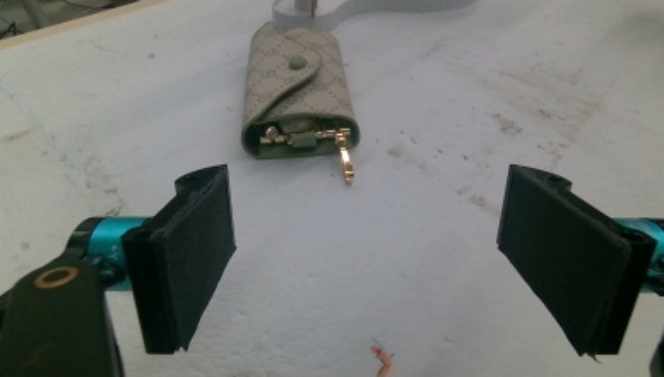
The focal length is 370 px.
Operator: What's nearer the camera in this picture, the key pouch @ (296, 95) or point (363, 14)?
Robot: the key pouch @ (296, 95)
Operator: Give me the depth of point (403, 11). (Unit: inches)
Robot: 13.5 in
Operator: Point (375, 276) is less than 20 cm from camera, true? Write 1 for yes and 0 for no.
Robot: 1
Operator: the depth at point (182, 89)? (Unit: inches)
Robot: 9.9 in
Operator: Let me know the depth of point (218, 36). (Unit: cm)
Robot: 30.5 cm
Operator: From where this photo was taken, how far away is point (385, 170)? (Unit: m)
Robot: 0.198 m
